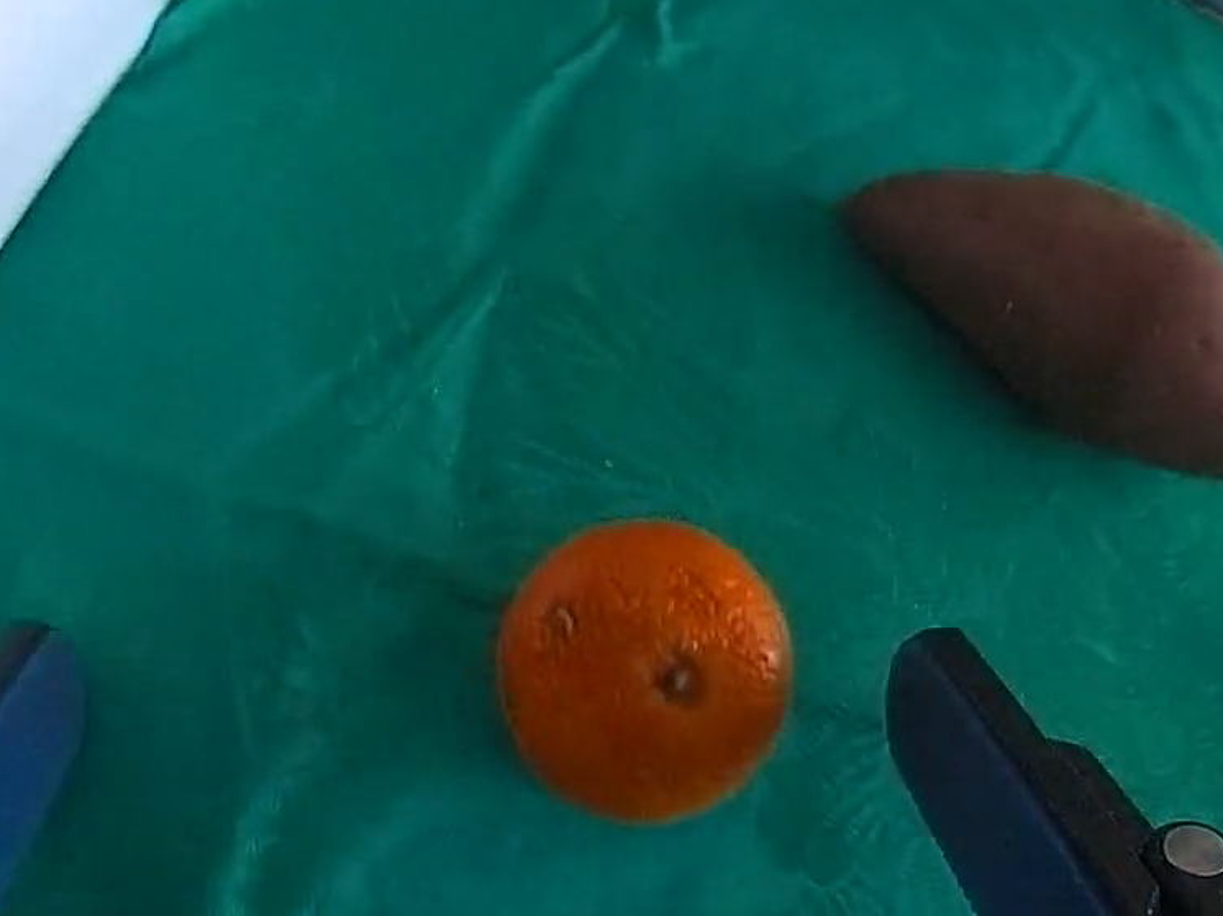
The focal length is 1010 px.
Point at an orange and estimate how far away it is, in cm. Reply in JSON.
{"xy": [645, 671], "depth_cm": 9.5}
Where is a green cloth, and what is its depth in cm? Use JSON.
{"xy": [333, 184], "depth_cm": 15.7}
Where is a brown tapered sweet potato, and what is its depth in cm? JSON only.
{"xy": [1087, 323], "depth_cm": 12.8}
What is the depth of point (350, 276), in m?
0.15
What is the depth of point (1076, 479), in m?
0.14
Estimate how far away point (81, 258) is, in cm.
14.3
